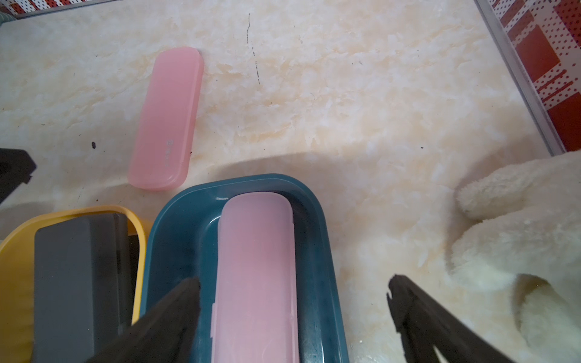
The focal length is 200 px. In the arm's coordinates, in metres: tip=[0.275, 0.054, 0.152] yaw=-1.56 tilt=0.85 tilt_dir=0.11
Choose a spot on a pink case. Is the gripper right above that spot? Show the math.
Pink case: at (160, 160)
Going straight down, the gripper lands at: (309, 279)
Error right in the picture ≈ -0.200 m
Error up in the picture ≈ 0.134 m
Picture right, in the arm's axes = (cos(yaw), sin(yaw)) = (cos(-1.56), sin(-1.56)) = (0.011, -1.000)
Picture up, in the arm's axes = (-sin(yaw), cos(yaw)) = (1.000, 0.011)
Move = error right × picture right + error up × picture up = -0.200 × (0.011, -1.000) + 0.134 × (1.000, 0.011) = (0.132, 0.201) m
New position = tip + move = (0.275, 0.054) + (0.132, 0.201) = (0.407, 0.255) m
Length of the move = √(0.132² + 0.201²) = 0.240 m
Lined up (within 0.02 m)? 0.240 ≥ 0.02, so no
